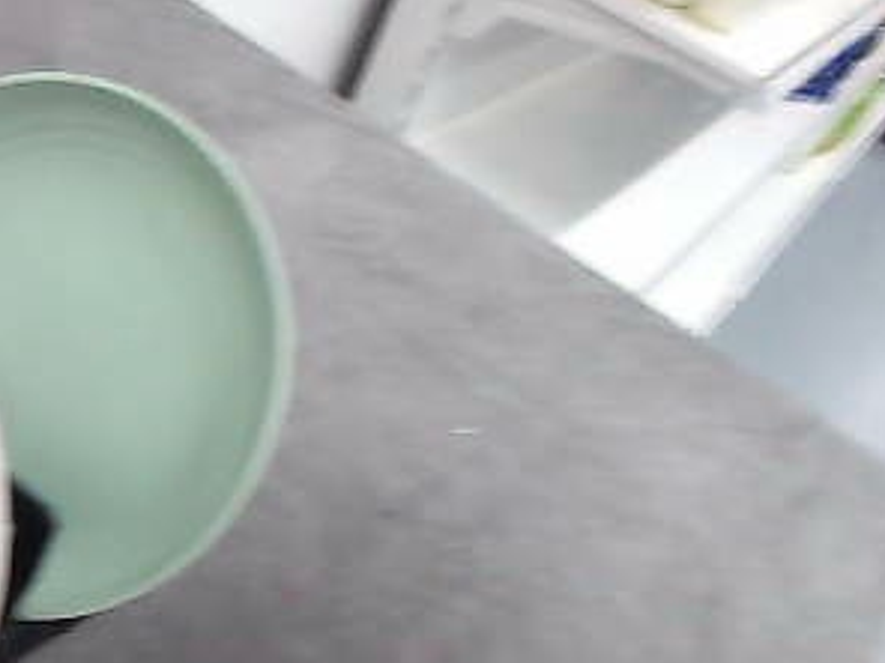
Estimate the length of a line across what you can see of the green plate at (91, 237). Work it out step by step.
True span ~ 19.2 cm
Opposite edges: (6, 79), (197, 552)
Span in the image = sqrt((197 - 6)**2 + (552 - 79)**2) = 510 px
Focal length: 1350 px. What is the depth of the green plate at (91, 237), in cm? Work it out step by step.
Distance = focal length * true span / span in the image = 1350 * 19.2 / 510 = 50.8 cm
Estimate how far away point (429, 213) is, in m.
0.95
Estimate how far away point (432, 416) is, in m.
0.77
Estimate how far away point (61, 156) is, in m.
0.52
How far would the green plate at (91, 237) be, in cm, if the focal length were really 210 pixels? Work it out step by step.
Distance = focal length * true span / span in the image = 210 * 19.2 / 510 = 7.9 cm
